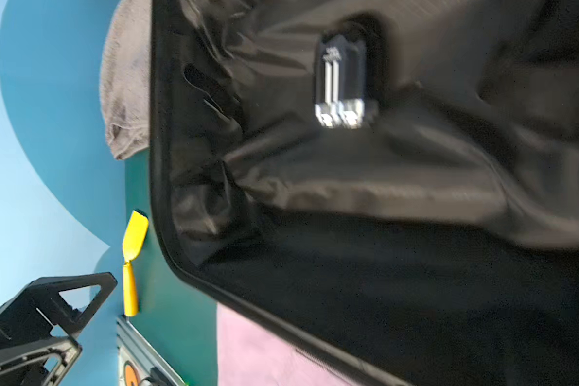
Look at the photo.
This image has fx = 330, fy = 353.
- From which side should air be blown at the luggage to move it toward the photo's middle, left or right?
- right
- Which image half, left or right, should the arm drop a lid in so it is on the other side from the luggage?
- left
